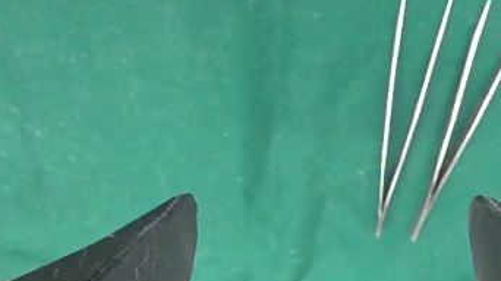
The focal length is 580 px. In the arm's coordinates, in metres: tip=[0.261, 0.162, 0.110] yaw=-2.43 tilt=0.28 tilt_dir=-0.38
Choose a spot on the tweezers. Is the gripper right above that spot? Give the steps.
Tweezers: at (454, 126)
Spot straight below the gripper: (366, 36)
Error right in the picture: about 0.040 m
Error up in the picture: about -0.041 m
Picture right, in the arm's axes = (cos(yaw), sin(yaw)) = (cos(-2.43), sin(-2.43)) = (-0.757, -0.653)
Picture up, in the arm's axes = (-sin(yaw), cos(yaw)) = (0.653, -0.757)
Move = error right * picture right + error up * picture up = 0.040 * (-0.757, -0.653) + (-0.041) * (0.653, -0.757) = (-0.057, 0.005) m
New position = tip + move = (0.261, 0.162) + (-0.057, 0.005) = (0.204, 0.167) m
Length of the move = sqrt((-0.057)^2 + 0.005^2) = 0.057 m
Lined up (within 0.02 m)? 0.057 >= 0.02, so no
